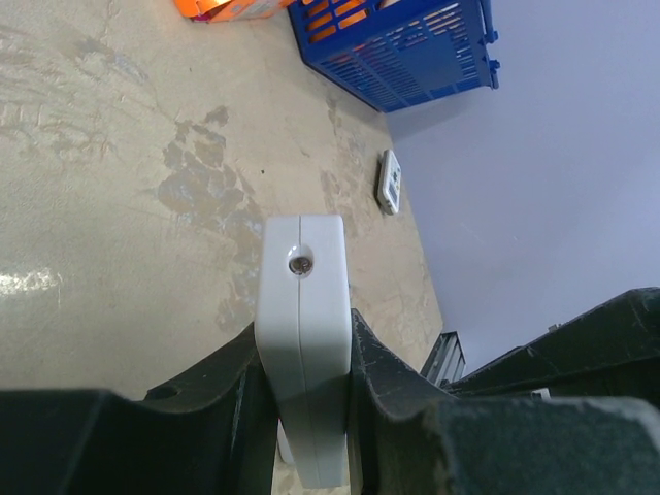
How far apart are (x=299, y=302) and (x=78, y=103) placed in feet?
0.611

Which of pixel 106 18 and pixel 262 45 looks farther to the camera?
pixel 262 45

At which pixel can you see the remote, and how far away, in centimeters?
(300, 309), 8.4 centimeters

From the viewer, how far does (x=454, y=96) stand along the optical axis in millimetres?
772

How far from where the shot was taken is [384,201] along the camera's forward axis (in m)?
0.591

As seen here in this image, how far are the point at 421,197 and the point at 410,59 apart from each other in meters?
0.337

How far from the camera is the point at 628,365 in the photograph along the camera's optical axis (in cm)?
13.2

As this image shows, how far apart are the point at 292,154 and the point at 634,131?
615 millimetres

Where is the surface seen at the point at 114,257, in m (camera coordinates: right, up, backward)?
(-0.109, -0.003, -0.196)

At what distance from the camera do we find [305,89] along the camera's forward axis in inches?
18.30

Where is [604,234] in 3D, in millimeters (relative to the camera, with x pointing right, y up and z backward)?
(472, 28, -699)

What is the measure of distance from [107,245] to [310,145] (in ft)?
0.920

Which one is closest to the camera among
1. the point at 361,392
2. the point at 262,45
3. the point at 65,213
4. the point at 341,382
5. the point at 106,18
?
the point at 361,392

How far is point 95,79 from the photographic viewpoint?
21.1 cm

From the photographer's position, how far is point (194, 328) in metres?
0.229

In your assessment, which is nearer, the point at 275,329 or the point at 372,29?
the point at 275,329

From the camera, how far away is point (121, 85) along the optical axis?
22.5 centimetres

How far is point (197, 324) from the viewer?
0.232m
